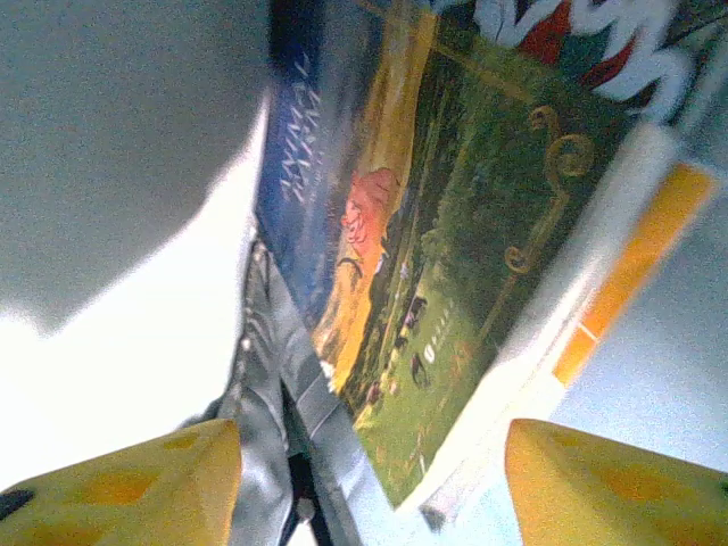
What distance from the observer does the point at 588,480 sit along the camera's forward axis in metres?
0.065

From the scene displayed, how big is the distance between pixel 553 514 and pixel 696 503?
20 millimetres

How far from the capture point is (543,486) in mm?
75

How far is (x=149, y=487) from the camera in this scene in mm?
66

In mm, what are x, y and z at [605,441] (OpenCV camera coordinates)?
(42, 29, 77)

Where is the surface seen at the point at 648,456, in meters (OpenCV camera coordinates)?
(0.046, 0.029, 0.071)

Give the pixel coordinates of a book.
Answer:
(455, 228)

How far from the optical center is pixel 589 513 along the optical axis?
0.060 meters

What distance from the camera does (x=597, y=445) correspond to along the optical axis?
7.6 centimetres

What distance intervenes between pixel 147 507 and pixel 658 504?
0.069m

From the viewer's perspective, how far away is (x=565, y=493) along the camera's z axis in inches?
2.61

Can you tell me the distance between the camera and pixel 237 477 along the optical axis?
9.3cm

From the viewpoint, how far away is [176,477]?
2.66 inches
